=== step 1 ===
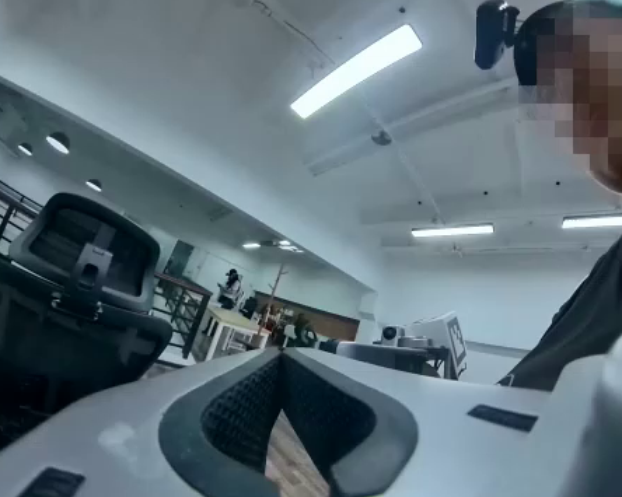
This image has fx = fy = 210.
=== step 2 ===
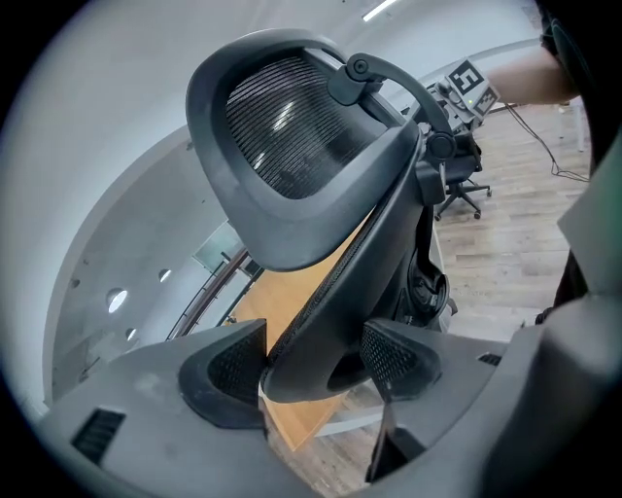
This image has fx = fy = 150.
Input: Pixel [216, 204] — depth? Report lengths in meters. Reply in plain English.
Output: It's about 4.77m away.
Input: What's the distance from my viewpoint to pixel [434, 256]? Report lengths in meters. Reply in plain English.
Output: It's 0.70m away.
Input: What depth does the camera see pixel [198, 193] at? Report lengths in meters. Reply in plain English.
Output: Roughly 3.72m from the viewpoint.
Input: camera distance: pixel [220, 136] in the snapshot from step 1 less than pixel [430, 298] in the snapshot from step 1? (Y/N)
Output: Y.
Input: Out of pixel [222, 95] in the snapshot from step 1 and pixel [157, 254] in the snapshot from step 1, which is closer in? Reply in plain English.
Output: Pixel [157, 254] in the snapshot from step 1, I think.
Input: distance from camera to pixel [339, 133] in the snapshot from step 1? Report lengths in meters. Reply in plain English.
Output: Close to 2.78m.
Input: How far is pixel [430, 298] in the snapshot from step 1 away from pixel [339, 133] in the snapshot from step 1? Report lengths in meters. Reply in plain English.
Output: Best guess: 3.42m.
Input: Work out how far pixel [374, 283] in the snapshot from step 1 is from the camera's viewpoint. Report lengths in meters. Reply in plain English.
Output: I'd estimate 4.71m.
